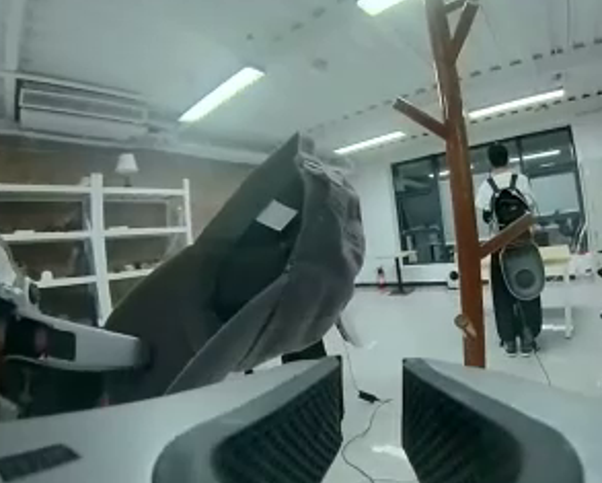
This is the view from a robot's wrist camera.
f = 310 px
* **the spot at pixel [276, 296] range from camera:** 18 cm
* **line length the spot at pixel [276, 296] to the spot at pixel [424, 204]:** 535 cm
* **measured depth of the spot at pixel [278, 112]:** 393 cm
* **the spot at pixel [424, 204] farther than the spot at pixel [136, 311] by:** 479 cm
